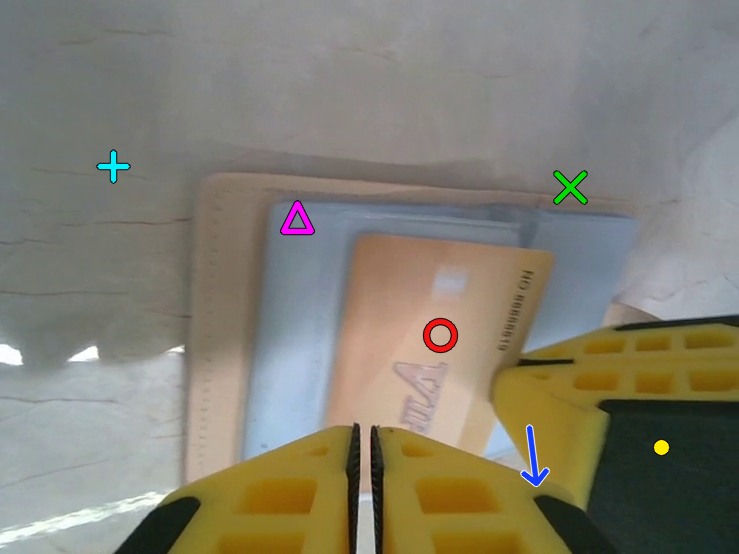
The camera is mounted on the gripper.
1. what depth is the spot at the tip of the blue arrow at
6.5 cm
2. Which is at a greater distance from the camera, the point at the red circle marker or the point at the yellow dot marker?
The point at the red circle marker
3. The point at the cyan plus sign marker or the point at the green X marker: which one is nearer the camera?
The point at the cyan plus sign marker
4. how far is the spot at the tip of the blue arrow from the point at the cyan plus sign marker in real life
9.0 cm
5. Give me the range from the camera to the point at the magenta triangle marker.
10.3 cm
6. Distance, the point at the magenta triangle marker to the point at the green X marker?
9.7 cm
